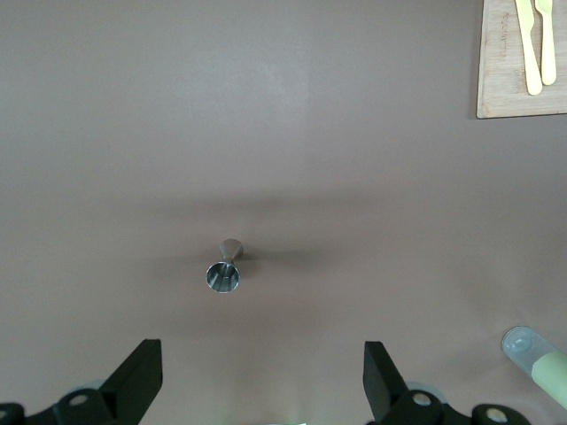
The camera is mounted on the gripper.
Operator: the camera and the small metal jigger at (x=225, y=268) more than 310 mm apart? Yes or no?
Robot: yes
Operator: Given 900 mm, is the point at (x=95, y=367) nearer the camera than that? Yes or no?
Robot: yes
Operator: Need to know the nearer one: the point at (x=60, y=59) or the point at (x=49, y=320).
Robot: the point at (x=60, y=59)
